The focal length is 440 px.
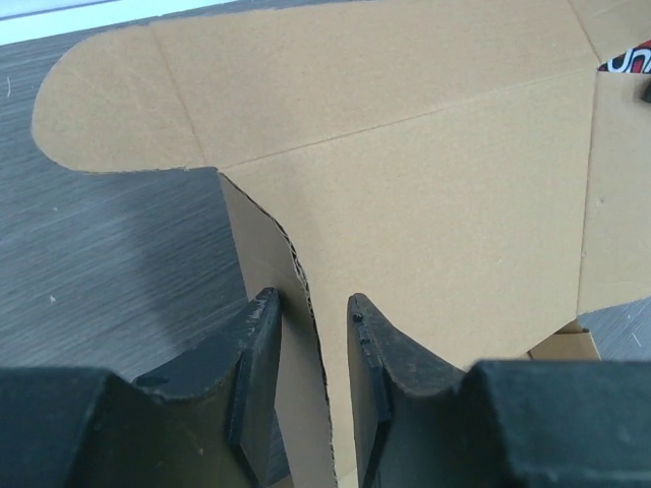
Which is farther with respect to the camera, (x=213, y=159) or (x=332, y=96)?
(x=332, y=96)

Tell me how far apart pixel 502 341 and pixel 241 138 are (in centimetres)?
19.5

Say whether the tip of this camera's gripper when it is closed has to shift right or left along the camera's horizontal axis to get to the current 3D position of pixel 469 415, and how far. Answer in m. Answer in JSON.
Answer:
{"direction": "right", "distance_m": 0.017}

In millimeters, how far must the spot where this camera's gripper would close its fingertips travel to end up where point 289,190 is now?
46

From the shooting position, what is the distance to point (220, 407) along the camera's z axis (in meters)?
0.058

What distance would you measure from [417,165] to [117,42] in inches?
5.03

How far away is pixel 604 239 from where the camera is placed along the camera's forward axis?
280 millimetres

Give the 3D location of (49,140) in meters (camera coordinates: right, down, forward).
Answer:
(-0.086, -0.032, 0.135)

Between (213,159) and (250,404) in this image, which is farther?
(213,159)

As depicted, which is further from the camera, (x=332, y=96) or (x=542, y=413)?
(x=332, y=96)

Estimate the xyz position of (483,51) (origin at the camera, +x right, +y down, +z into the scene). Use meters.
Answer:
(0.074, -0.090, 0.205)

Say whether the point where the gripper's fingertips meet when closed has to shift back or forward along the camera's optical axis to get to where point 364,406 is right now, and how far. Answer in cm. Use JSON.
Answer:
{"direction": "back", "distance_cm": 6.0}

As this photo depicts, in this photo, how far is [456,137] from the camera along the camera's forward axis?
0.678 ft

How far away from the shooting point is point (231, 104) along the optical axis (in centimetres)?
15.7

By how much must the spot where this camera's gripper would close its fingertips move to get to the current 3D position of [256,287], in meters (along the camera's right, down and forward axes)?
(-0.020, -0.003, 0.007)

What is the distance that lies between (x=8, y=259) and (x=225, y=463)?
0.248 m

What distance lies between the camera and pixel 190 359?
0.085 m

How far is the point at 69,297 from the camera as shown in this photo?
0.254 metres

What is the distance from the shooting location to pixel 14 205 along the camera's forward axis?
0.822 ft

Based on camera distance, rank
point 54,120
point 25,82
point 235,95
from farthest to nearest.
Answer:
1. point 25,82
2. point 235,95
3. point 54,120

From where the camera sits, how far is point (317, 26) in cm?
17.4

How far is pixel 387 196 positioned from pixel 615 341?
0.383 meters

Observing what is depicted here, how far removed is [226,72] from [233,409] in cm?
12.7

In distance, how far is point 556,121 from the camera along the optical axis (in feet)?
0.770

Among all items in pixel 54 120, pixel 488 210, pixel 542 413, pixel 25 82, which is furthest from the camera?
pixel 25 82

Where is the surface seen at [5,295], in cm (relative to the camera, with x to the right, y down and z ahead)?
(-17.9, 2.9, 24.1)

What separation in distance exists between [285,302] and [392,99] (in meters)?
0.102
